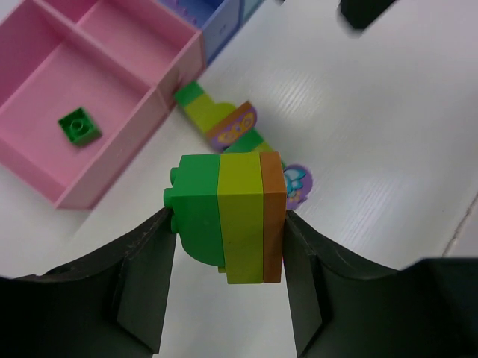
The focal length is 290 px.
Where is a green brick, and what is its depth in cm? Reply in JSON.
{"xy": [191, 198], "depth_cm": 12.0}
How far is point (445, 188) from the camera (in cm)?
36.2
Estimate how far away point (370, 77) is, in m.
0.377
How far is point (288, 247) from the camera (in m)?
0.125
